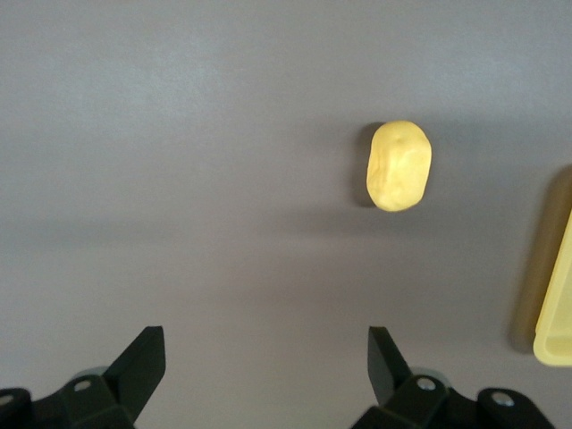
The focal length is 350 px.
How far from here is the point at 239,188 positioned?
1.233 feet

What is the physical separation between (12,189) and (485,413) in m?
0.46

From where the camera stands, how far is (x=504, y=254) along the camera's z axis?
40.2 cm

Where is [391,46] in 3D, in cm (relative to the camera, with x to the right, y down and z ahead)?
(10.0, -16.7, 33.4)

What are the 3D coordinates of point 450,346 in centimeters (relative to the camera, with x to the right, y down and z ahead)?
(20.6, 16.4, 44.0)

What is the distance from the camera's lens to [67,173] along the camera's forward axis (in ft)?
1.21

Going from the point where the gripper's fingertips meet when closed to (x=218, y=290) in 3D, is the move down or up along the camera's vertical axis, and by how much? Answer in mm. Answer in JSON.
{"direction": "down", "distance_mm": 24}

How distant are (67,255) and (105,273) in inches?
1.82

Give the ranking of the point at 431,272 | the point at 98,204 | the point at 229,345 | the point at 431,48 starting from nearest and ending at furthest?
1. the point at 431,48
2. the point at 98,204
3. the point at 431,272
4. the point at 229,345

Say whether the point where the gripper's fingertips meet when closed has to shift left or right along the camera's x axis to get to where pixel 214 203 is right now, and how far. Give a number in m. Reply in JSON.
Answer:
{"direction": "left", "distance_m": 0.071}

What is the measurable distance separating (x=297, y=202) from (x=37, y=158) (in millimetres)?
280

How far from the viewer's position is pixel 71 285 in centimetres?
41.1

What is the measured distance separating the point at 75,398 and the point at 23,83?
367 millimetres

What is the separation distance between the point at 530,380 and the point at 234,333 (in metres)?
0.40

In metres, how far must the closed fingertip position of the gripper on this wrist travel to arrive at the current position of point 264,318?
0.27

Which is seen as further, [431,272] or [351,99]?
[431,272]

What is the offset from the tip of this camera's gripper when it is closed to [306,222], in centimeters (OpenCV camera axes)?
(3.0, -5.7, 22.5)

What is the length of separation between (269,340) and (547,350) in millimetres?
346

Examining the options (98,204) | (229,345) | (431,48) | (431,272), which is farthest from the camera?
(229,345)

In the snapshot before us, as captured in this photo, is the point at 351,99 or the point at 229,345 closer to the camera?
the point at 351,99

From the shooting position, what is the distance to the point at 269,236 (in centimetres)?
39.3

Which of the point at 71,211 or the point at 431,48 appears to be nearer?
the point at 431,48

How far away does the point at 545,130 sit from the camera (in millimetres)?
359

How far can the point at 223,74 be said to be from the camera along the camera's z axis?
1.118 feet

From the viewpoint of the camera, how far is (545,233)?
15.51 inches

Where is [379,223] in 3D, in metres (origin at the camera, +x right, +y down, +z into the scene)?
(0.102, 0.006, 0.390)

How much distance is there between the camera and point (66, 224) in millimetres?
388
